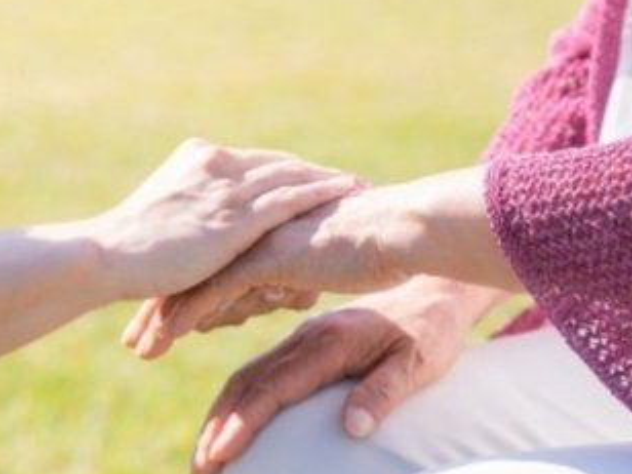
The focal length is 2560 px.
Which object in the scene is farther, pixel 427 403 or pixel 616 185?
pixel 427 403

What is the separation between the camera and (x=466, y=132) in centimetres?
996

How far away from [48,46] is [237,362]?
753 centimetres

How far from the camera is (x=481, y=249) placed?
2500mm

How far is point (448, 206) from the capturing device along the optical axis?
8.27ft

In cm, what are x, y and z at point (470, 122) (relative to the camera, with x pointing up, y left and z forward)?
(46, -62, 1025)

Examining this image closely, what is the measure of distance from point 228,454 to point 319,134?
711 centimetres

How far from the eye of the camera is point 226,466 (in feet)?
9.37

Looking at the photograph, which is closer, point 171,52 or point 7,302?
point 7,302

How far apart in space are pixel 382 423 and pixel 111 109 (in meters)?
8.15

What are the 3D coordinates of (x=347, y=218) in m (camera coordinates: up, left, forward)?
(0.02, -0.03, 2.68)

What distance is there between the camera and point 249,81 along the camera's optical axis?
11.8m

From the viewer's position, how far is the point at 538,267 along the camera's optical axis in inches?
96.6

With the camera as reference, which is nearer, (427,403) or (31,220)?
(427,403)

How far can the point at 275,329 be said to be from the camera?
6591mm

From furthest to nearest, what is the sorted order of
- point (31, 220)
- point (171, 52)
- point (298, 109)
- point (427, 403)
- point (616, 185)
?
point (171, 52)
point (298, 109)
point (31, 220)
point (427, 403)
point (616, 185)

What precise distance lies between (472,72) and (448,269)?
9560 millimetres

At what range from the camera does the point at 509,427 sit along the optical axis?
2907 millimetres

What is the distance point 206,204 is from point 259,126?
24.6ft

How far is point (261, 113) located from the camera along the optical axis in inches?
418

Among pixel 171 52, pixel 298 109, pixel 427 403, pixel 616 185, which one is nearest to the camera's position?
pixel 616 185

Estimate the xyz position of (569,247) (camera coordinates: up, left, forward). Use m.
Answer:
(-0.01, -0.24, 2.43)

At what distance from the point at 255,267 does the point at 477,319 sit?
0.43 metres
